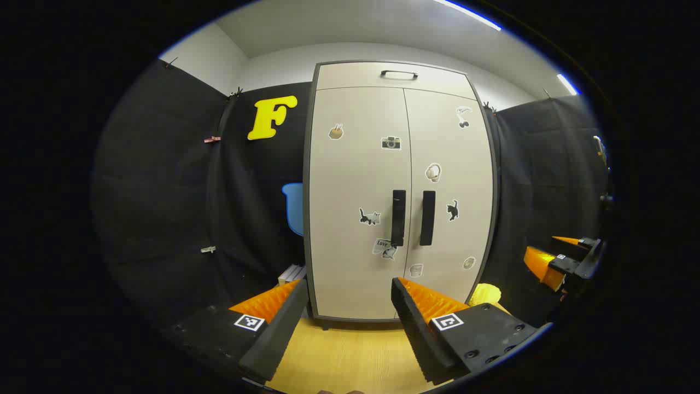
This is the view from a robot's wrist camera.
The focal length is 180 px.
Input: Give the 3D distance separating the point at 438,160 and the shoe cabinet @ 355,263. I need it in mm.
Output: The estimated distance from the shoe cabinet @ 355,263 to the point at 438,160 is 361 millimeters.
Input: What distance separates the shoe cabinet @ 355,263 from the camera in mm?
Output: The shoe cabinet @ 355,263 lies at roughly 425 millimeters from the camera.
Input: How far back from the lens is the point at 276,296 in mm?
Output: Relative to the camera, the point at 276,296 sits at a depth of 105 millimeters.
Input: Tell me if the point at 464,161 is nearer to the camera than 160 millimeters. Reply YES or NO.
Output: NO.
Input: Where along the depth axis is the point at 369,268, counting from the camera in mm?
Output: The z-distance from the camera to the point at 369,268 is 421 millimeters.
